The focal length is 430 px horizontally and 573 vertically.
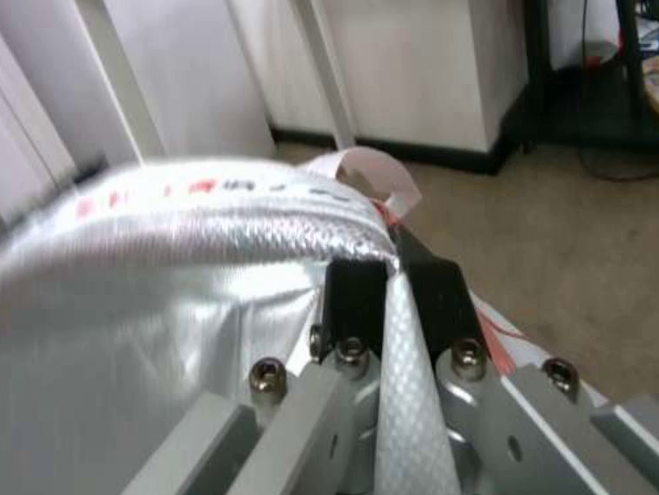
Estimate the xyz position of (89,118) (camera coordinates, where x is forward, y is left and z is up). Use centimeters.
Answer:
(129.2, 71.4, 28.8)

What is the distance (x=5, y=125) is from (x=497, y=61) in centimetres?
116.7

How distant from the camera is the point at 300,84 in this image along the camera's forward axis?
1.441 m

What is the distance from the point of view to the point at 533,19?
92.1 centimetres

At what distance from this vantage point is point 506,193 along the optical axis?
99.4 cm

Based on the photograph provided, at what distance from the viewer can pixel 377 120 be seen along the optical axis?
126.2 centimetres

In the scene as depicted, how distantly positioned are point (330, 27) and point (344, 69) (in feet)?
0.323

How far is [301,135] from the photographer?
158.5 cm

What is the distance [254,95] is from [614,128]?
3.832ft

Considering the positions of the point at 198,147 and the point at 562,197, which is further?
the point at 198,147

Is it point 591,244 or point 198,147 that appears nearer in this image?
point 591,244

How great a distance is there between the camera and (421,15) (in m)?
0.981

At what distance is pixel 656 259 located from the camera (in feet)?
2.408

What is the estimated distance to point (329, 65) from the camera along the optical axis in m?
1.204

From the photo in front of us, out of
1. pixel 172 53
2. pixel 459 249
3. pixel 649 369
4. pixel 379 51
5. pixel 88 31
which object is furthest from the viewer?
pixel 172 53

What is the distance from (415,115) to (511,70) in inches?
9.98

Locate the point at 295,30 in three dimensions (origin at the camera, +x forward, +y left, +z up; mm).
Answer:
(1317, 104, 505)

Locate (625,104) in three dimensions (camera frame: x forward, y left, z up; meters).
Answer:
(0.915, -0.663, 0.239)

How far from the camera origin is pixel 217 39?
1460 millimetres

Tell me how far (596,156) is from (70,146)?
141.7 cm

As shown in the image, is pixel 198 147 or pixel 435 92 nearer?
pixel 435 92

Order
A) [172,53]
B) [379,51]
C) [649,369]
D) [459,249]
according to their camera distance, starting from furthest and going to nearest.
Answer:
[172,53] → [379,51] → [459,249] → [649,369]

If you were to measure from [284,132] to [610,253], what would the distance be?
1.170 metres
